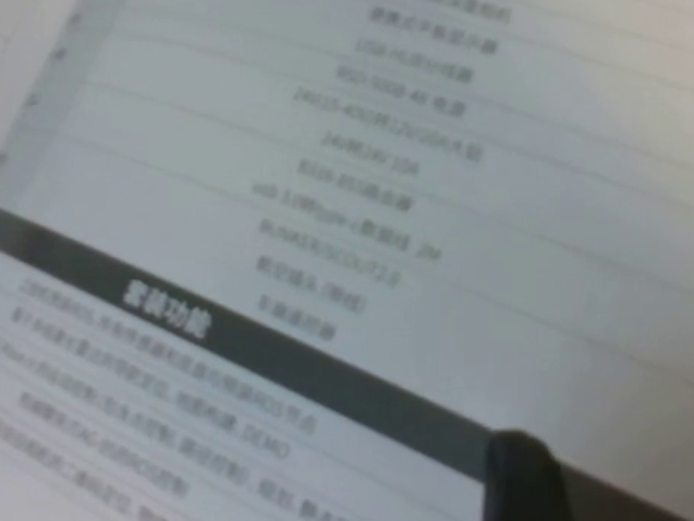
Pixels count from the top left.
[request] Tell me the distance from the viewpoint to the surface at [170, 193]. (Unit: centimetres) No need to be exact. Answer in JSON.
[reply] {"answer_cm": 17}
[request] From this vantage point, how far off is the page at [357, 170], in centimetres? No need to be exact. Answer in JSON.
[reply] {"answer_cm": 16}
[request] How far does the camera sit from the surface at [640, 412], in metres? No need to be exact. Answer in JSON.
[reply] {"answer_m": 0.14}
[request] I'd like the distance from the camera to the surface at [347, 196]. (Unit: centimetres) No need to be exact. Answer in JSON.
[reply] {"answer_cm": 16}
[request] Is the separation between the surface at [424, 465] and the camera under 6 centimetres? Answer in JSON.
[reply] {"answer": false}
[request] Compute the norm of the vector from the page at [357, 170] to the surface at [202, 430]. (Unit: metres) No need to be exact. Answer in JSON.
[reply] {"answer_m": 0.05}
